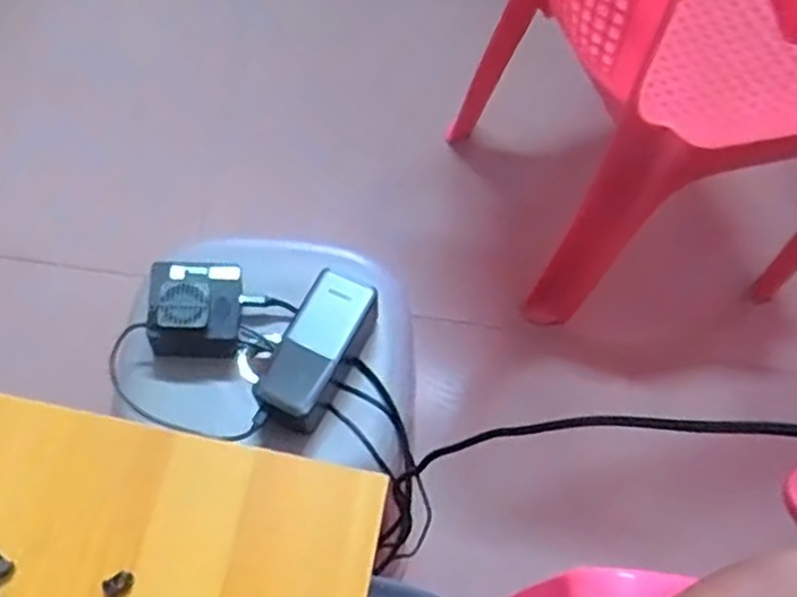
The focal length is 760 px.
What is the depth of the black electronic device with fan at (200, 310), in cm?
66.1
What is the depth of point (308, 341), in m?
0.614
